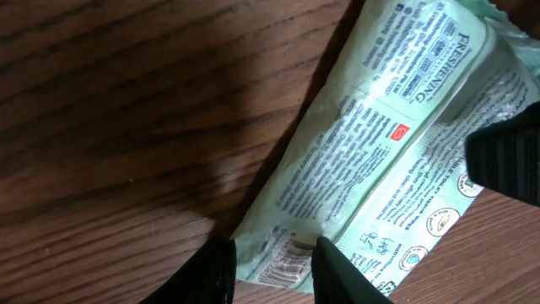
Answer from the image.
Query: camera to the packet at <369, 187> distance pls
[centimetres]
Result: Approx. 10 cm.
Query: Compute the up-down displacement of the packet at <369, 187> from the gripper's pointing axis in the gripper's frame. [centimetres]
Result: Up 2 cm.
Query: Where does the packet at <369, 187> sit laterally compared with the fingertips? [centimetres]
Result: Right 4 cm.
